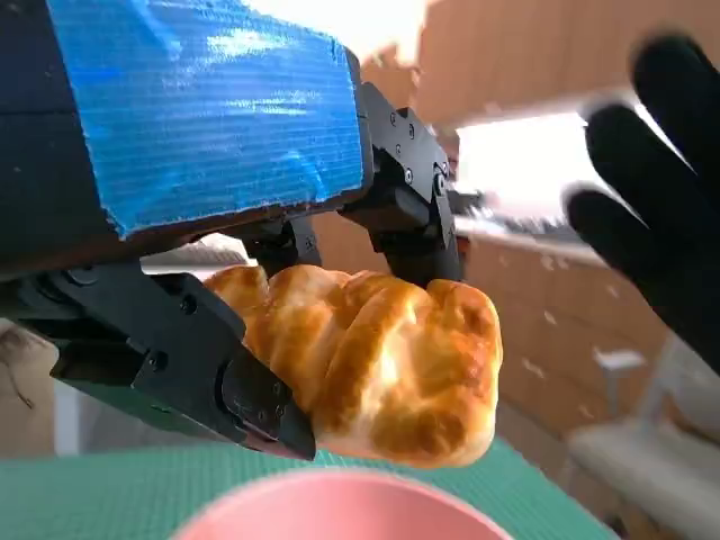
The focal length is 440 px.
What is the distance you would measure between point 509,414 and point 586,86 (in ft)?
5.126

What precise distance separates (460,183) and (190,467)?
2.928 m

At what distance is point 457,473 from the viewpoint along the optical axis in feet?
1.488

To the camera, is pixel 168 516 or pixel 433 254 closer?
pixel 433 254

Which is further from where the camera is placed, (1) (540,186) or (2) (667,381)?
(1) (540,186)

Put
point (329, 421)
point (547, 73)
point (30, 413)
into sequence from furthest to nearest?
point (547, 73) > point (30, 413) > point (329, 421)

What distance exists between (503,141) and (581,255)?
1207mm

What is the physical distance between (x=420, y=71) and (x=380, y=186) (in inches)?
138.28

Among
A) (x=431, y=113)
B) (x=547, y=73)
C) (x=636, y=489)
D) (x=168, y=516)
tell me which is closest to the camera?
(x=168, y=516)

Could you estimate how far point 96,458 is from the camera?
412 mm

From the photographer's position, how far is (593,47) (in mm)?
1989

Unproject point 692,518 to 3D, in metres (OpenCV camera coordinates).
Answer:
(0.683, 0.502, 0.897)

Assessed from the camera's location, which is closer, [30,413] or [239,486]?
[239,486]

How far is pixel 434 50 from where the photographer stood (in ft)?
10.207

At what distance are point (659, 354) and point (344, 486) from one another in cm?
156.9

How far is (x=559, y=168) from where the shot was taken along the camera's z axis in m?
2.348

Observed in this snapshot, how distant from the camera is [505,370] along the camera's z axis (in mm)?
2144

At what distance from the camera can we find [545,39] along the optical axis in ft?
7.328

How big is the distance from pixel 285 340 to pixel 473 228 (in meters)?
2.549

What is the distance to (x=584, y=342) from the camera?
174.4cm

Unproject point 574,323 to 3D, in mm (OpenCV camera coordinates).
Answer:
(881, 208, 1794)

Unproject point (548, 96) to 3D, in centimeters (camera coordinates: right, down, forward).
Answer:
(96.6, -89.9, 223.2)

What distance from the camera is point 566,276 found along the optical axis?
6.055 feet
